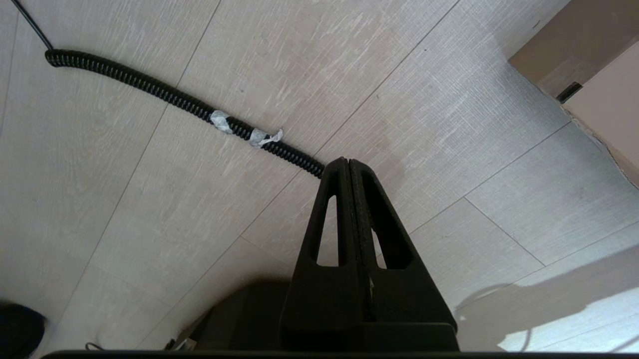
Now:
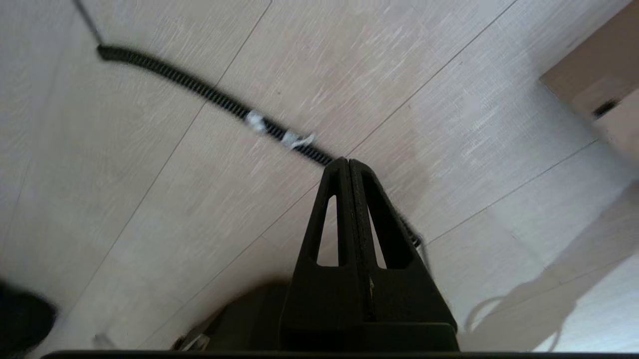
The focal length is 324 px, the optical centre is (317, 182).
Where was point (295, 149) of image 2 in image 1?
[264, 148]
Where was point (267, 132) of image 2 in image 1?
[233, 133]
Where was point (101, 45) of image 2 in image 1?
[50, 49]
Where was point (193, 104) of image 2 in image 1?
[155, 107]
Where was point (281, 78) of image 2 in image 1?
[242, 75]
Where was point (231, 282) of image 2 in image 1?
[216, 284]
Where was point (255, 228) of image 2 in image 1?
[233, 229]
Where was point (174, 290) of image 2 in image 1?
[161, 295]
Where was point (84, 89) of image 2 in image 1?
[40, 97]
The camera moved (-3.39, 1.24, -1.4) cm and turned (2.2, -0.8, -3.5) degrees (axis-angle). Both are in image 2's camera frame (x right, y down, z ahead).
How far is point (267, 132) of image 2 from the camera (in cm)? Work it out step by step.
Match in image 1: (233, 133)
Lens distortion: small
Corrected for the turn = (233, 133) rotated by (-2.2, 0.8, 3.5) degrees = (241, 141)
Parallax in x = 241 − 267 = -26 px
Pixels from centre = 241 − 317 = -76 px
Depth = (focal length × move right − pixels from centre × move ahead) / parallax = (324 × (-3.39) − (-76) × (-1.4)) / (-26) = (-1098.36 − 106.4) / (-26) = -1204.76 / (-26) = 46.3 cm
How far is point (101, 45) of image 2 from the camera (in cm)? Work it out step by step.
Match in image 1: (50, 49)
Lens distortion: small
Corrected for the turn = (50, 49) rotated by (-2.2, 0.8, 3.5) degrees = (70, 49)
Parallax in x = 70 − 101 = -31 px
Pixels from centre = 70 − 317 = -247 px
Depth = (focal length × move right − pixels from centre × move ahead) / parallax = (324 × (-3.39) − (-247) × (-1.4)) / (-31) = (-1098.36 − 345.8) / (-31) = -1444.16 / (-31) = 46.6 cm
